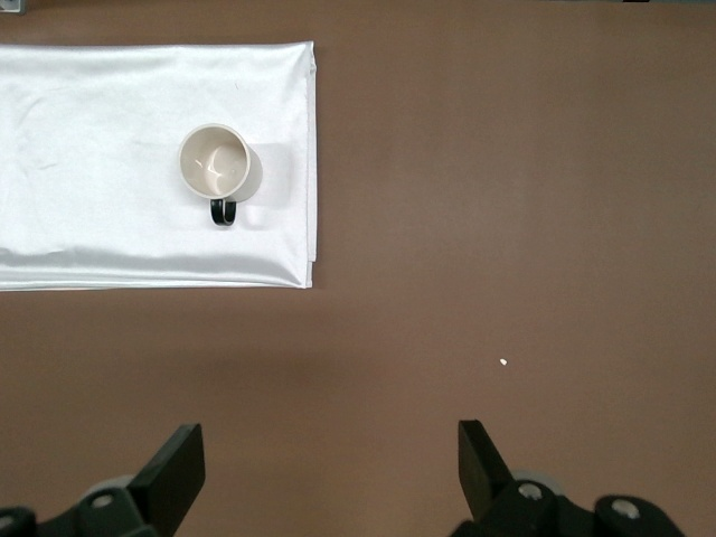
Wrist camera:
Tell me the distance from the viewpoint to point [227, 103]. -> roughly 62.5 cm
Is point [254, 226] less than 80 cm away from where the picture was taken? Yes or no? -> yes
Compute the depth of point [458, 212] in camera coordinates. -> roughly 62.2 cm
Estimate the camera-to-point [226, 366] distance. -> roughly 63.8 cm
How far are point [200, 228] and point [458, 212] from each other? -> roughly 37.4 cm
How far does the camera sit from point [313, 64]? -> roughly 61.7 cm
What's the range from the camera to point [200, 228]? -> roughly 62.9 cm
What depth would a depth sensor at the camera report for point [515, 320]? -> roughly 62.5 cm
